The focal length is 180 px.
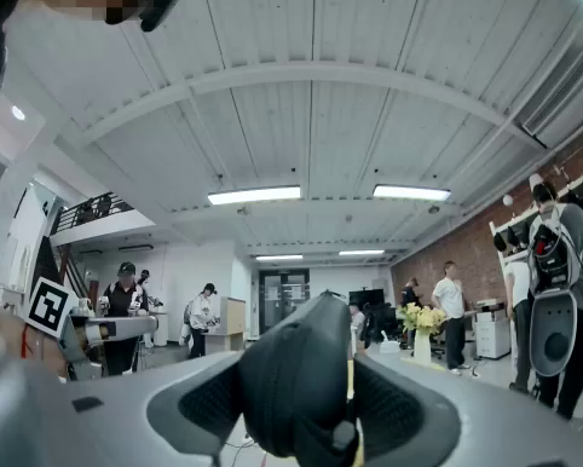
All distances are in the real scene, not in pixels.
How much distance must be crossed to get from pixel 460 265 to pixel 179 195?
19.296 feet

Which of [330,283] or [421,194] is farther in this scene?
[330,283]

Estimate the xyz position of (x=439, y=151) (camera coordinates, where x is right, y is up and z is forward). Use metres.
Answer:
(2.045, 1.238, 2.069)

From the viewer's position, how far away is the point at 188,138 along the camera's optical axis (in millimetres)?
2046

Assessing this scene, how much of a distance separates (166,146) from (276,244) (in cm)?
368.3

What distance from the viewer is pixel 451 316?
5.922 feet

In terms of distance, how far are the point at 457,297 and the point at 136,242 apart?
24.277ft

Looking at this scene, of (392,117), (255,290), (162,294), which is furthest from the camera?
(255,290)

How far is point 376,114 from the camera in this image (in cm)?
177.2

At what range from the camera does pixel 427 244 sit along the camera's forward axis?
428.4cm

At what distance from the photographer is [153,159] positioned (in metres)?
2.228

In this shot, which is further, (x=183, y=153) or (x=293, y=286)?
(x=293, y=286)

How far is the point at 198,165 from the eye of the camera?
2.470 meters

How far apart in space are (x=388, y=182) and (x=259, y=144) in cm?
207.5

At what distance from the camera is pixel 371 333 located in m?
2.866

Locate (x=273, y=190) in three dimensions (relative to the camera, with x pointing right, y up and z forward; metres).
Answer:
(-0.225, 0.553, 2.345)

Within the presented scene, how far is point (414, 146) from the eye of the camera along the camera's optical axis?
2.092 m

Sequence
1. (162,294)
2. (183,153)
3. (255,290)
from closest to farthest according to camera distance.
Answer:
1. (183,153)
2. (162,294)
3. (255,290)

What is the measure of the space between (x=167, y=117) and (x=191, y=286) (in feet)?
11.827

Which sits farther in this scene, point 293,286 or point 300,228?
point 293,286

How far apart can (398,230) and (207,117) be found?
4472 millimetres

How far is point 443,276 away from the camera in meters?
3.591

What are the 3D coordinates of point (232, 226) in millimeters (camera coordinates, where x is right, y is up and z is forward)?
(-1352, 172, 4161)
